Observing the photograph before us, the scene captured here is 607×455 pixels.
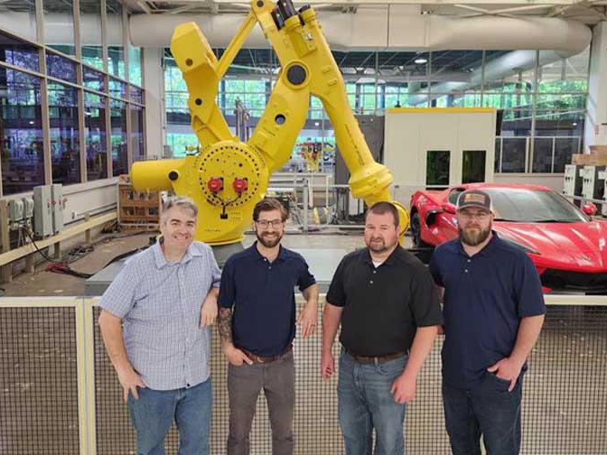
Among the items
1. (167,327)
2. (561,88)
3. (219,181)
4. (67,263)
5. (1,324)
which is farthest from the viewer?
(561,88)

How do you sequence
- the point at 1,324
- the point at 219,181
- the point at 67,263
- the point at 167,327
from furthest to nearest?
the point at 67,263
the point at 219,181
the point at 1,324
the point at 167,327

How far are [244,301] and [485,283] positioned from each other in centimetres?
115

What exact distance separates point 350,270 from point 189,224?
0.81m

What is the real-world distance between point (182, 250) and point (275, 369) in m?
0.76

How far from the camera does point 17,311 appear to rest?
10.2 feet

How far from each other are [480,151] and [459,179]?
2.56 ft

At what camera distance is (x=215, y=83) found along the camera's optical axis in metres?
6.53

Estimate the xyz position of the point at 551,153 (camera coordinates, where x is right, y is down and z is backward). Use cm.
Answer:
(895, -269, -2010)

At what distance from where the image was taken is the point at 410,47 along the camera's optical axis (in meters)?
15.6

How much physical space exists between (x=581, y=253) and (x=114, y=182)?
11615mm

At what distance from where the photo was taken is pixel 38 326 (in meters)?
3.46

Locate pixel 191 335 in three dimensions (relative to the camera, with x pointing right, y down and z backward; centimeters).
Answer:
(-53, 51, -261)

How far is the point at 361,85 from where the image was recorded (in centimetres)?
2037

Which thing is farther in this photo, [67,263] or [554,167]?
[554,167]

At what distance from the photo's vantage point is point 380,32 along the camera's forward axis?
613 inches

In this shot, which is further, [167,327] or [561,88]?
[561,88]

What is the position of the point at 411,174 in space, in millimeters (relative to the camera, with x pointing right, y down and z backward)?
(2512, -1231, -12879)

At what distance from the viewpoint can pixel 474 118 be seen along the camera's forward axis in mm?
12608

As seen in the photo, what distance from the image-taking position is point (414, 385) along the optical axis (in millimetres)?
2582

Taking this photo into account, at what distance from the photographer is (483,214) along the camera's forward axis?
2.62 meters

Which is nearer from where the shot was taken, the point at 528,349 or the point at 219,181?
the point at 528,349

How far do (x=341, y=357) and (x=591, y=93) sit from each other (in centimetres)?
1920
